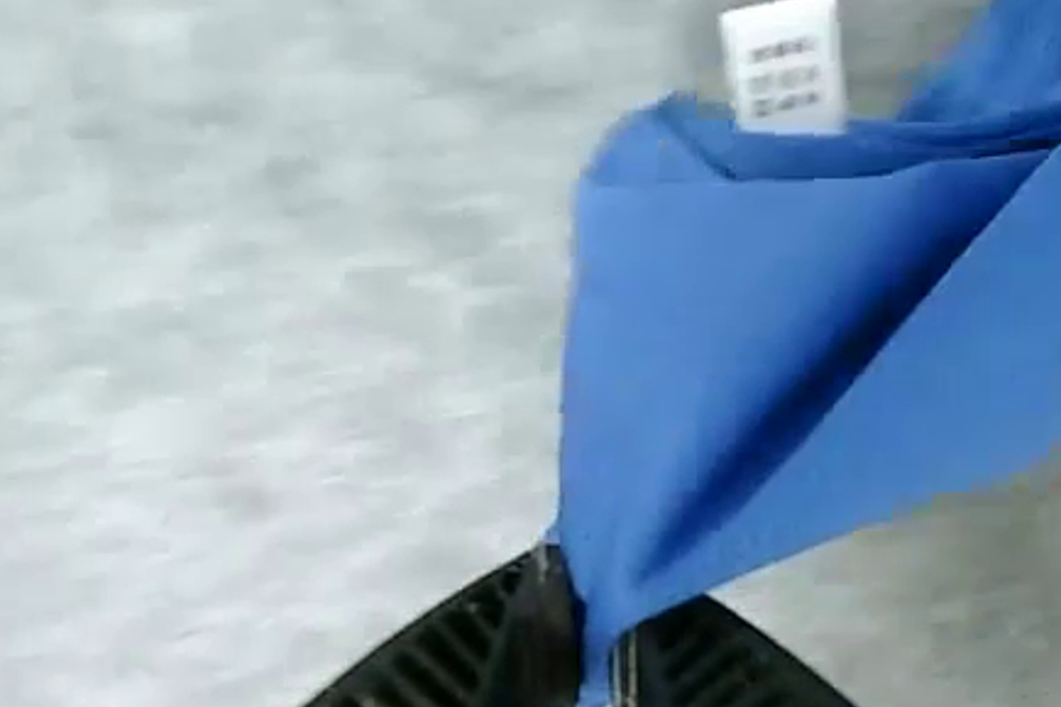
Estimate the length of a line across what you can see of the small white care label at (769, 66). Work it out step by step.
Actual span ≈ 2.2 cm
Edge pixels: (725, 71), (842, 60)
Apparent span = √((842 - 725)² + (71 - 60)²) = 118 px
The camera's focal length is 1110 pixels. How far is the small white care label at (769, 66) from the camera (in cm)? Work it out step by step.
Distance from the camera = focal length × actual span / apparent span = 1110 × 2.2 / 118 = 20.7 cm
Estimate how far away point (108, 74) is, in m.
0.218
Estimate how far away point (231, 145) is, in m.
0.222
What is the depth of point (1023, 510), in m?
0.244
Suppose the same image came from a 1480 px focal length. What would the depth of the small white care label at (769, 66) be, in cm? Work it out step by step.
Distance from the camera = focal length × actual span / apparent span = 1480 × 2.2 / 118 = 27.6 cm
